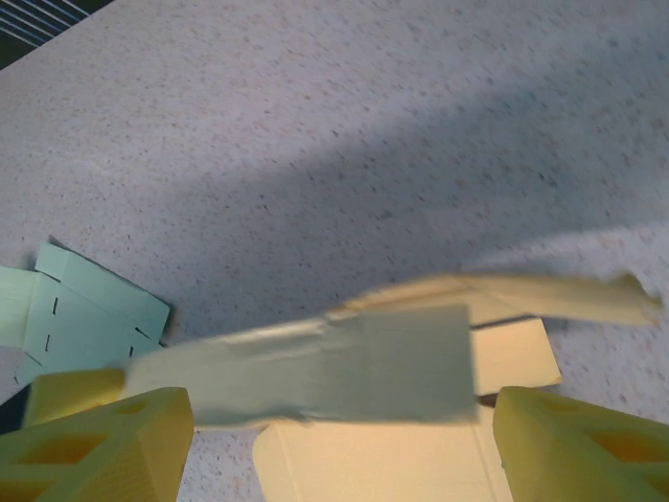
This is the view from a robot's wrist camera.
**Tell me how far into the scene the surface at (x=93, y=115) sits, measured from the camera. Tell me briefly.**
It's roughly 17.9 inches from the lens.

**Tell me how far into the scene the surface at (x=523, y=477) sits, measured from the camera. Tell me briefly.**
I'd estimate 3.2 inches.

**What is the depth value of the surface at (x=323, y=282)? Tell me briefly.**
It's about 11.8 inches away.

